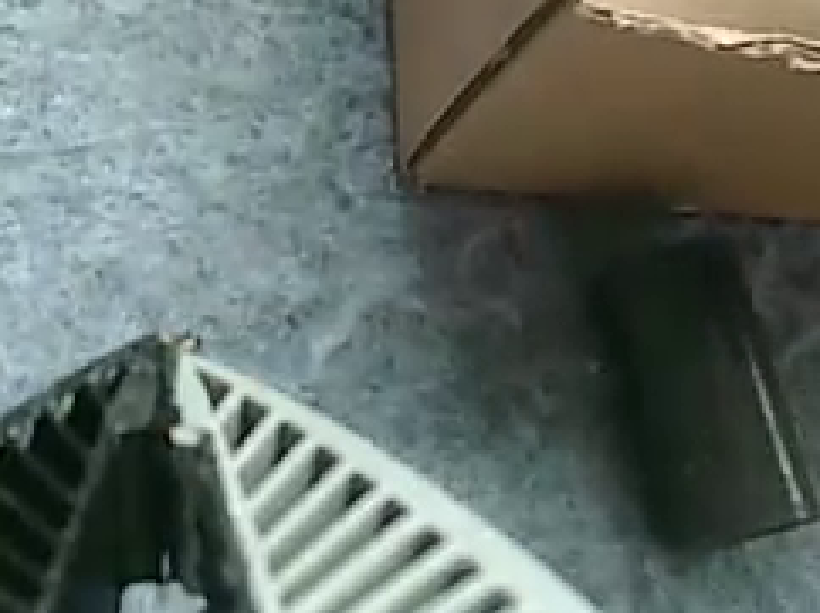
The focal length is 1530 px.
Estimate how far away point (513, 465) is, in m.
0.18
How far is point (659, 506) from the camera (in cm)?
18.3
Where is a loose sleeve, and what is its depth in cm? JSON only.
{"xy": [706, 397], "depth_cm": 17.9}
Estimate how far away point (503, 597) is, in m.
0.10
